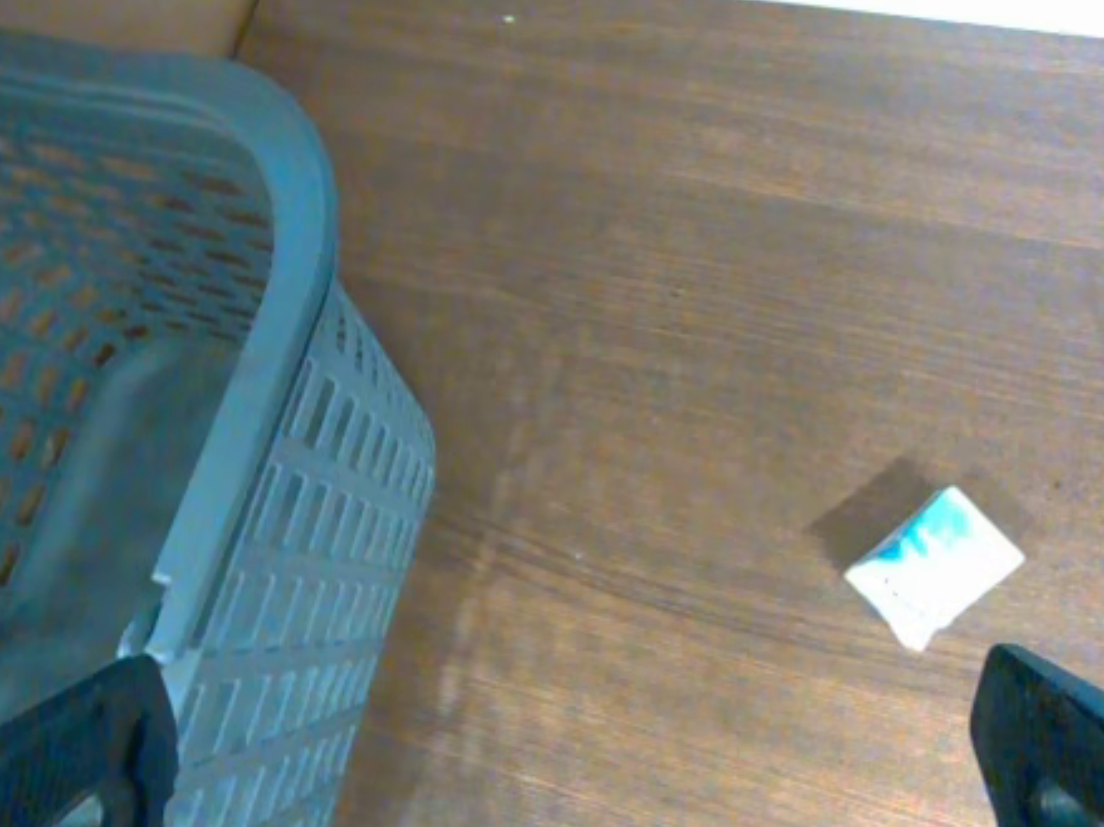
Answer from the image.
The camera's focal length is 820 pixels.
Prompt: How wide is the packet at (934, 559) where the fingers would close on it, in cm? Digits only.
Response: 5.3

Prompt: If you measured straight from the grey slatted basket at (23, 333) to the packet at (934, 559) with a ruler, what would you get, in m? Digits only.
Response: 0.515

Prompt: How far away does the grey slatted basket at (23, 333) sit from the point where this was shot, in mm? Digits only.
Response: 460

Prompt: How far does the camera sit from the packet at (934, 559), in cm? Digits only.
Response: 42.1

